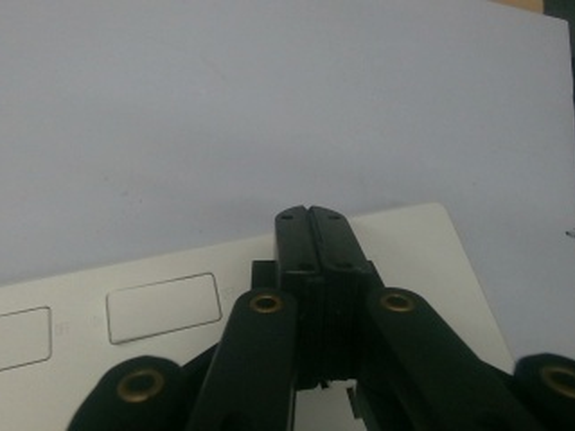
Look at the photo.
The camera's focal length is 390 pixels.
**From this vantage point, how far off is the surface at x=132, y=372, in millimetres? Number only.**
57

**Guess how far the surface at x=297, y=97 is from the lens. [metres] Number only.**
0.172

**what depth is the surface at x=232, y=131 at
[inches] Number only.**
6.3

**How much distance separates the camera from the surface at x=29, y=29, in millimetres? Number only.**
167

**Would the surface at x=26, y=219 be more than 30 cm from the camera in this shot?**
No

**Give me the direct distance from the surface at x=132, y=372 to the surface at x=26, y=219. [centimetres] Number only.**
10.6

